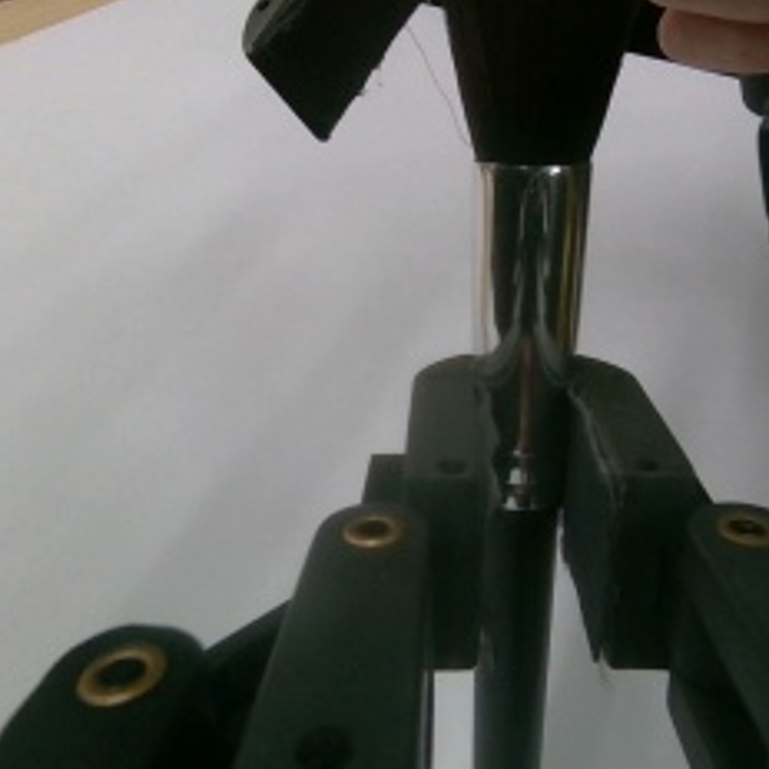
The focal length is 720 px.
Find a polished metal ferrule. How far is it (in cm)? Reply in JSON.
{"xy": [535, 197], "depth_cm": 8.0}
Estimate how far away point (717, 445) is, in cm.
24.2
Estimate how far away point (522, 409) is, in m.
0.086
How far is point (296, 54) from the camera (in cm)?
13.3
